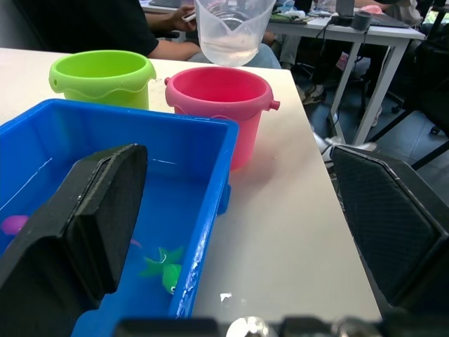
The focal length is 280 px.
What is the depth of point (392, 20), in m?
1.134
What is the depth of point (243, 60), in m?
0.368
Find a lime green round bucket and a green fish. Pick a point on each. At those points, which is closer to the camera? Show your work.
Lime green round bucket: pixel (125, 82), depth ≈ 29.3 cm
Green fish: pixel (167, 267), depth ≈ 19.3 cm
Compare the depths: 19.3 < 29.3
Closer: green fish
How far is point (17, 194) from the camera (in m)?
0.239
